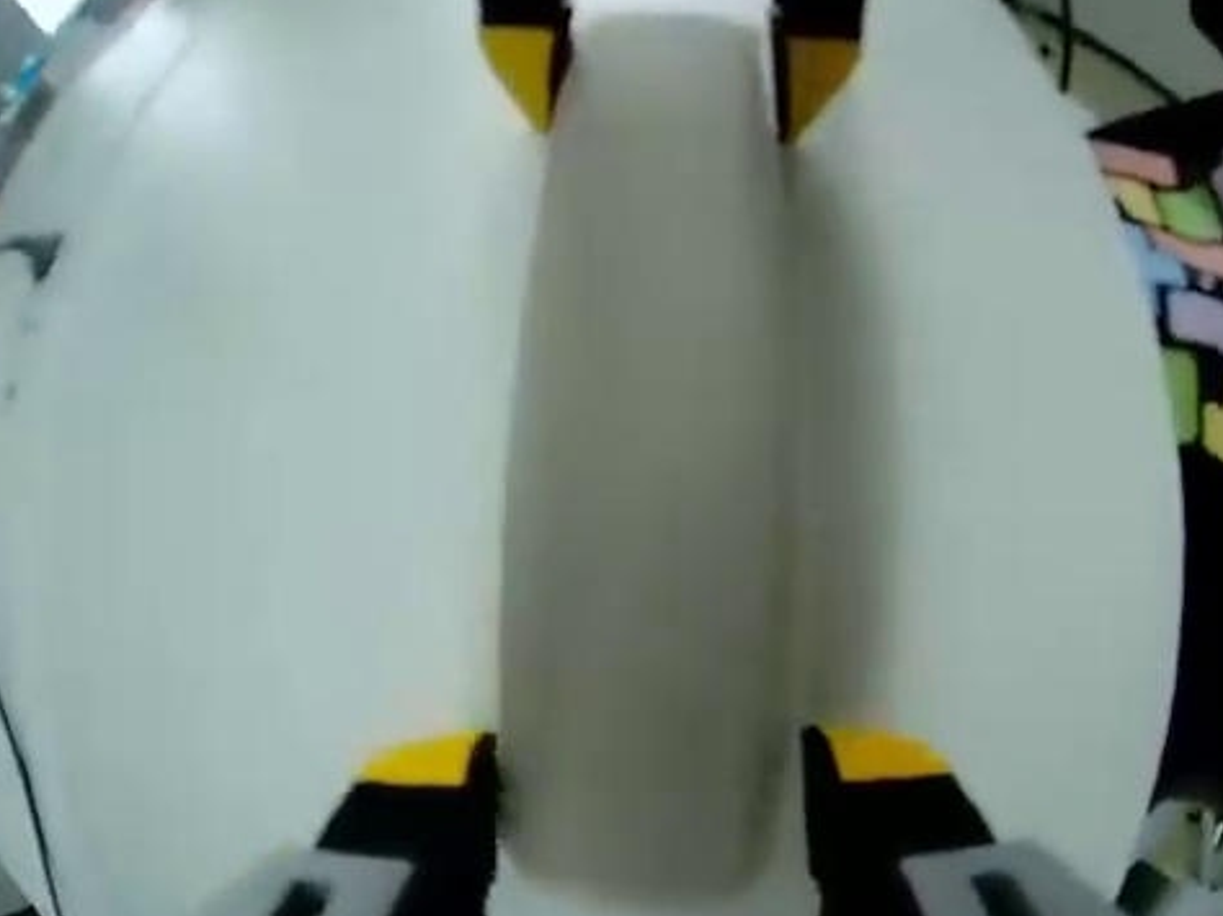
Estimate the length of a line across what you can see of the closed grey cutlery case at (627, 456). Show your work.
Physical span ≈ 5.4 cm
Edge pixels: (509, 456), (793, 456)
Span in the image = 793 − 509 = 284 px
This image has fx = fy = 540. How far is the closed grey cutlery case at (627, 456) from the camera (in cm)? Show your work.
Distance = focal length × physical span / span in the image = 540 × 5.4 / 284 = 10.3 cm
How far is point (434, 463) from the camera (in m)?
0.126
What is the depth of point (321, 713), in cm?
11.8
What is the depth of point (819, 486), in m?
0.124
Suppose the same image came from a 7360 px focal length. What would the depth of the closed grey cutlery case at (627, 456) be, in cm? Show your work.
Distance = focal length × physical span / span in the image = 7360 × 5.4 / 284 = 139.9 cm
